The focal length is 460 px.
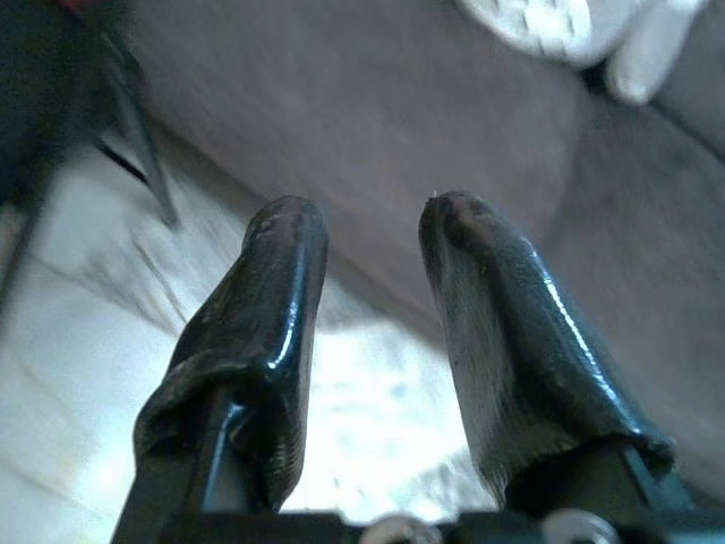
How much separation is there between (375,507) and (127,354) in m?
0.536

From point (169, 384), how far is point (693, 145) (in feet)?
3.456

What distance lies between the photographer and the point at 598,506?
6.4cm

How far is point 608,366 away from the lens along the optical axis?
6.2cm

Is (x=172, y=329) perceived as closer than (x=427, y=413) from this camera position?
Yes

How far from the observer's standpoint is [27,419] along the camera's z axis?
0.658m

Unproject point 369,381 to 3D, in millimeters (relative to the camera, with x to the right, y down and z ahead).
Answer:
(17, 233, 949)

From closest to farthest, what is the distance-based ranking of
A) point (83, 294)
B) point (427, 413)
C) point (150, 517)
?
1. point (150, 517)
2. point (83, 294)
3. point (427, 413)

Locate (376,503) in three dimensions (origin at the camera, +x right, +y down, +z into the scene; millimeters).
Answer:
(29, 454, 880)

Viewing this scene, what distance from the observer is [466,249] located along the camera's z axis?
0.240 feet

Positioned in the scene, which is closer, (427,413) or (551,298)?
(551,298)

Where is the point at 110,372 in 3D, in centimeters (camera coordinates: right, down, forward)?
(-39.9, 16.4, 72.3)

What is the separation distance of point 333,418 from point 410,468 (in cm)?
19.7

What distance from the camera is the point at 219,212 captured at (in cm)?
81.3

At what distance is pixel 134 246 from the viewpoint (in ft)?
2.642

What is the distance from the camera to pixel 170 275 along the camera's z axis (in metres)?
0.811

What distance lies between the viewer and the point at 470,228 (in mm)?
75

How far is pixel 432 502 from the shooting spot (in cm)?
92.7

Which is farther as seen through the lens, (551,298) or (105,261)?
(105,261)

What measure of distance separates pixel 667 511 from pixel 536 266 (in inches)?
1.32

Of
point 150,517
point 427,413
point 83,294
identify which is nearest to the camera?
point 150,517

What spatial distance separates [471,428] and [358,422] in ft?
2.914

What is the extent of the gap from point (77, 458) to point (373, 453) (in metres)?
0.510
